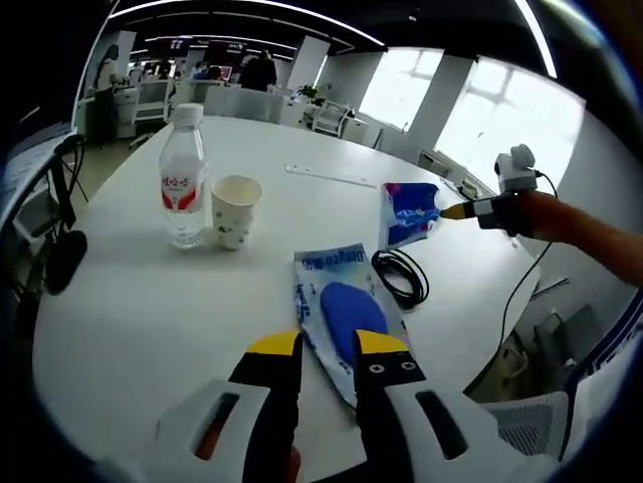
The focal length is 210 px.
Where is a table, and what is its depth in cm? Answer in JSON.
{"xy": [151, 302], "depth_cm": 15.9}
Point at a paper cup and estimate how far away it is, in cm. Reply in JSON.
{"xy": [234, 209], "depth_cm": 21.1}
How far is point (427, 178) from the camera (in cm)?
116.5
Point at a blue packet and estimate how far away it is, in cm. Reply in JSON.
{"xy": [407, 213], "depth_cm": 29.9}
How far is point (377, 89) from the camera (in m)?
3.366
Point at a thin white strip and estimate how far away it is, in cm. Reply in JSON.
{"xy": [327, 177], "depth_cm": 55.9}
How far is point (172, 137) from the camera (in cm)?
15.0
